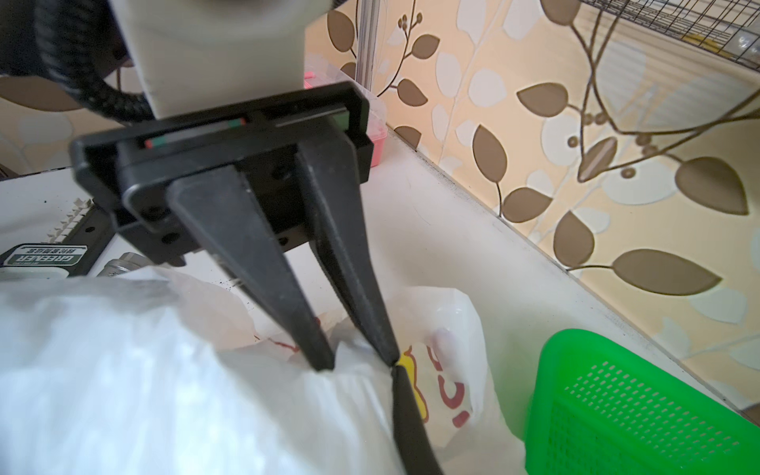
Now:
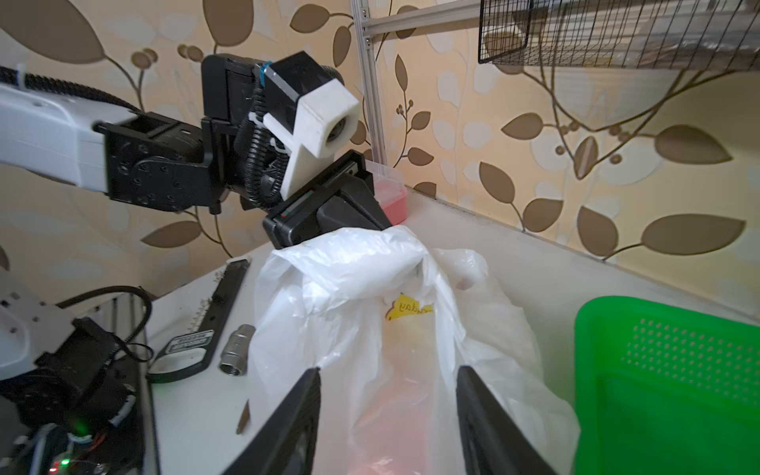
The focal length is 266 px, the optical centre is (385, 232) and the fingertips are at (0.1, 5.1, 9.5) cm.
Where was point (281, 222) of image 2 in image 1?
[130, 158]
